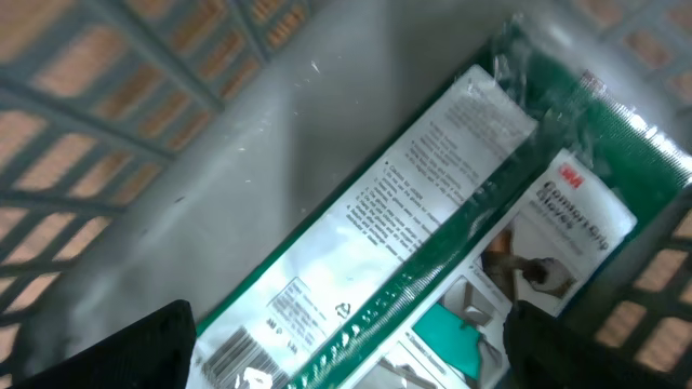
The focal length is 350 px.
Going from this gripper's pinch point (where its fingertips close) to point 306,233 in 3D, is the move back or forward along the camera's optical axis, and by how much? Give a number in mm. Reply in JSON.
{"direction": "forward", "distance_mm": 93}

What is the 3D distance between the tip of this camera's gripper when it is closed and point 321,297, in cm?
9.1

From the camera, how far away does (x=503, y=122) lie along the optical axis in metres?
0.198

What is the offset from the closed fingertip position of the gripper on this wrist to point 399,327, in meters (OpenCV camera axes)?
(0.028, 0.036, 0.088)

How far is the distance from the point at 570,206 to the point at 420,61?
117mm

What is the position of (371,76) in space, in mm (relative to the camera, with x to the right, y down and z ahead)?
(13, -68, 200)

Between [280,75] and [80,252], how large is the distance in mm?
130

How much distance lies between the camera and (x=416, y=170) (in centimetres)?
19.3

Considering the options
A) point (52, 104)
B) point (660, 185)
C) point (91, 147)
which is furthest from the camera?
point (660, 185)

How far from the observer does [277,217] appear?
0.622 ft

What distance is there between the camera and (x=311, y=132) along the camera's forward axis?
19.5 cm

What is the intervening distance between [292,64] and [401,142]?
0.240 feet

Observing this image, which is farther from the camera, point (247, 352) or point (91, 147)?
point (247, 352)

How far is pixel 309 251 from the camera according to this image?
18.6cm

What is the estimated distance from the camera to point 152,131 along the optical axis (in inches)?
5.71

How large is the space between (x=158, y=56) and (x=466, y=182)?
155 millimetres

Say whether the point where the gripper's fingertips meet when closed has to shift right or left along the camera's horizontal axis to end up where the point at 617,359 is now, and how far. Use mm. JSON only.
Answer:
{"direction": "right", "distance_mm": 50}

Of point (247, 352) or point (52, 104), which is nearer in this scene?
point (52, 104)

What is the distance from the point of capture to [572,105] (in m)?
0.202

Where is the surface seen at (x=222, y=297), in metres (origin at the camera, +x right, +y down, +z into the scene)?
(-0.066, 0.054, 0.184)

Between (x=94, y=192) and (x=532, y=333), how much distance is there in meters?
0.162

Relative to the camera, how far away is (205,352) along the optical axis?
0.593 ft

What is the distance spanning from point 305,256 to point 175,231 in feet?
0.232

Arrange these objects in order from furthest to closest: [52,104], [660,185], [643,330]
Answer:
[660,185]
[643,330]
[52,104]

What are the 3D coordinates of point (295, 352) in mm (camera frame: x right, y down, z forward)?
(-27, 81, 180)

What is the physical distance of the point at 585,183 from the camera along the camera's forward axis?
0.195 metres
